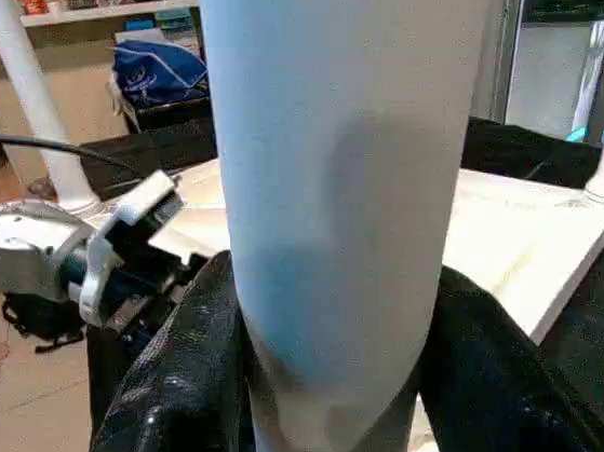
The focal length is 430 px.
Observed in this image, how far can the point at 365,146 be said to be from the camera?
5.1 cm

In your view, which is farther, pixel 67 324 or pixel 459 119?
pixel 67 324

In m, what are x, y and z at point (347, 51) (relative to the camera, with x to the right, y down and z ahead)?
(0.005, -0.019, 0.046)

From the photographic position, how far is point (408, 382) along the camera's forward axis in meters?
0.07

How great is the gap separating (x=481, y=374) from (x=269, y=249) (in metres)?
0.04

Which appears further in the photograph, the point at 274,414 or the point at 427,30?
the point at 274,414

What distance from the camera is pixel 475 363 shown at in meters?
0.06

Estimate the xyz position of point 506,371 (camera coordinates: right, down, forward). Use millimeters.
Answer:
(28, 20, 58)

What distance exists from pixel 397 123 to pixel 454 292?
0.127 ft

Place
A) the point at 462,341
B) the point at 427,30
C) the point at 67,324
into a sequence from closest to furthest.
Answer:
1. the point at 427,30
2. the point at 462,341
3. the point at 67,324

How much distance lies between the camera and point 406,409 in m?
0.08

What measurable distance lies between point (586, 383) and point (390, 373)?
331 millimetres

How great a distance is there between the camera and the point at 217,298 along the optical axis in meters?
0.07

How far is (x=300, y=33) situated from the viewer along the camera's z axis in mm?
46

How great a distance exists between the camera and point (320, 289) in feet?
0.20

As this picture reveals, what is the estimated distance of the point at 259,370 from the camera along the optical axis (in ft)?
0.24

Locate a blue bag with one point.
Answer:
(160, 69)
